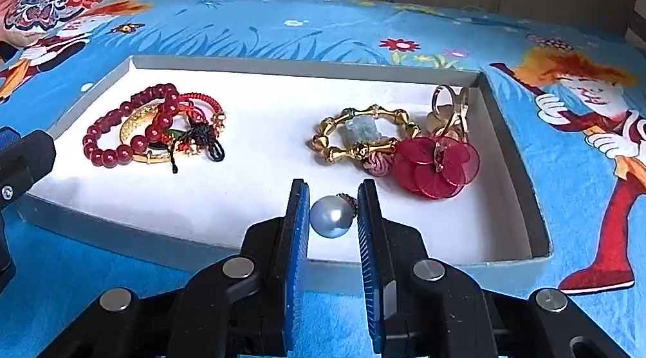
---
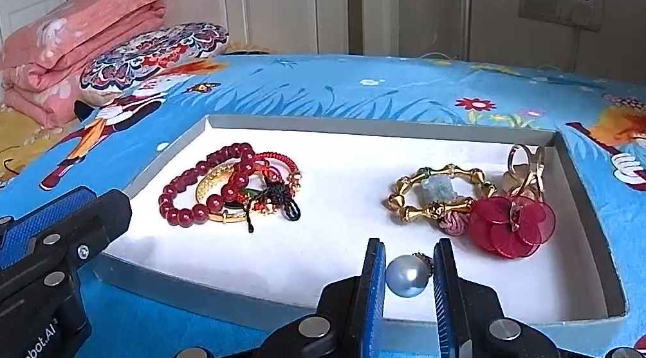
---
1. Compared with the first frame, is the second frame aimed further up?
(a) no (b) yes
(b) yes
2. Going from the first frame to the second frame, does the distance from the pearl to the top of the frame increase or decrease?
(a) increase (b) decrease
(a) increase
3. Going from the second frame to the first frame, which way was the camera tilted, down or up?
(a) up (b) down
(b) down
